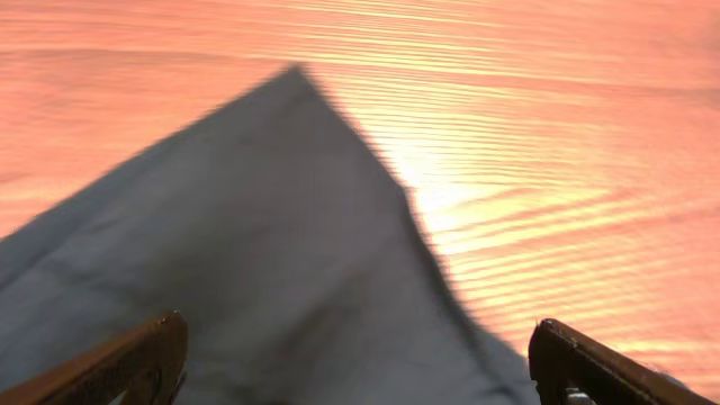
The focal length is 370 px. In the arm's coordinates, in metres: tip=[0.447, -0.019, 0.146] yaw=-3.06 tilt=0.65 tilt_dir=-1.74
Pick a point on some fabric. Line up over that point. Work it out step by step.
Fabric: at (245, 230)
Where the gripper would land: (315, 292)
Error right in the image ≈ -0.048 m
Error up in the image ≈ 0.041 m
Image right, in the arm's axes = (cos(yaw), sin(yaw)) = (cos(-3.06), sin(-3.06)) = (-0.997, -0.082)
Image up, in the arm's axes = (-sin(yaw), cos(yaw)) = (0.082, -0.997)
Move = error right * image right + error up * image up = -0.048 * (-0.997, -0.082) + 0.041 * (0.082, -0.997) = (0.051, -0.037) m
New position = tip + move = (0.447, -0.019) + (0.051, -0.037) = (0.498, -0.056) m
Distance to move = sqrt(0.051^2 + (-0.037)^2) = 0.063 m
Already lined up (within 0.02 m)? 0.063 >= 0.02, so no
